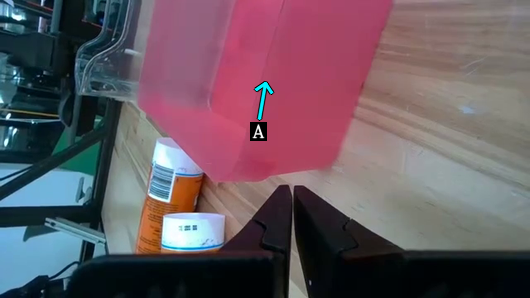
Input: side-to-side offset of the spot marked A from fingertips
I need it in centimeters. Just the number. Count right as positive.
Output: -1.2
